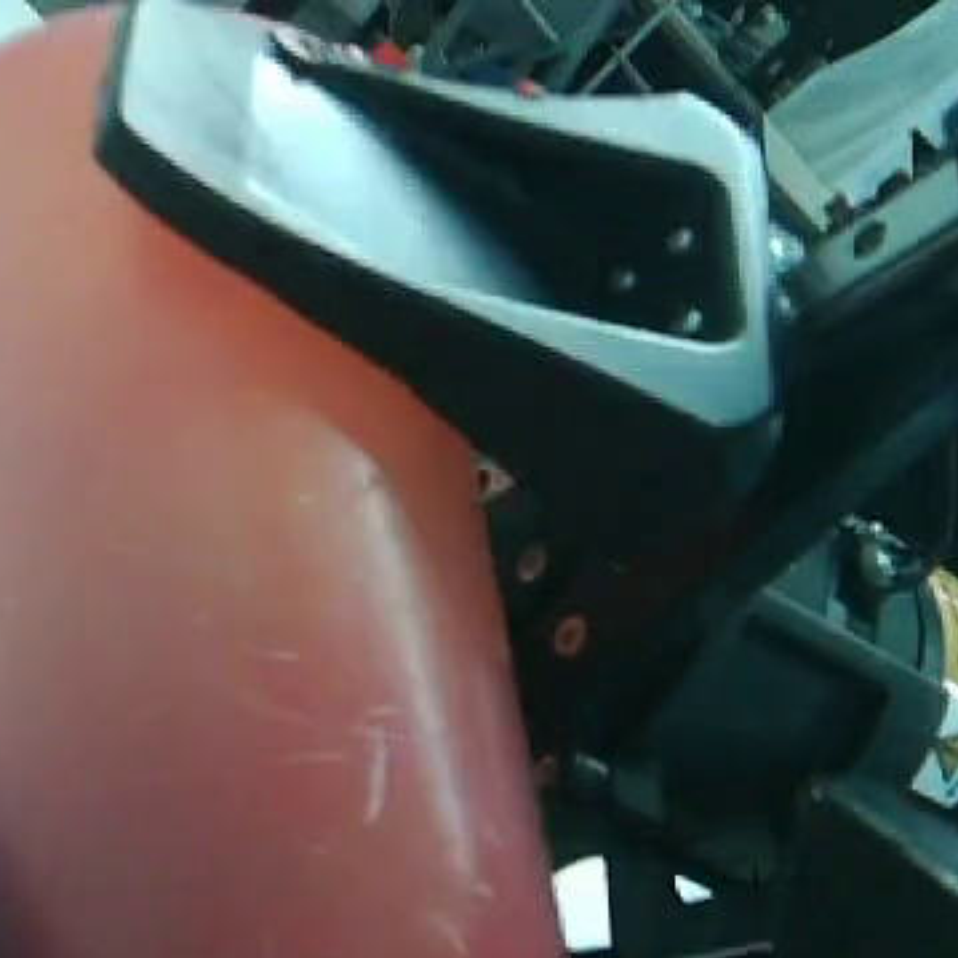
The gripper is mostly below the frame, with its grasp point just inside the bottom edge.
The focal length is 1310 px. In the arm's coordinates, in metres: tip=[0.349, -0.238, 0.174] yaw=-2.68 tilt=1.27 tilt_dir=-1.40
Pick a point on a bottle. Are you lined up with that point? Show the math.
Bottle: at (220, 799)
Going straight down, the gripper lands at: (312, 931)
Offset right in the image ≈ -0.021 m
Offset up in the image ≈ -0.001 m
Image right, in the arm's axes = (cos(yaw), sin(yaw)) = (cos(-2.68), sin(-2.68)) = (-0.895, -0.445)
Image up, in the arm's axes = (-sin(yaw), cos(yaw)) = (0.445, -0.895)
Move = offset right × image right + offset up × image up = -0.021 × (-0.895, -0.445) + (-0.001) × (0.445, -0.895) = (0.018, 0.010) m
Target = tip + move = (0.349, -0.238) + (0.018, 0.010) = (0.367, -0.228) m
Length of the move = √(0.018² + 0.010²) = 0.021 m
Lined up (within 0.02 m)? 0.021 ≥ 0.02, so no
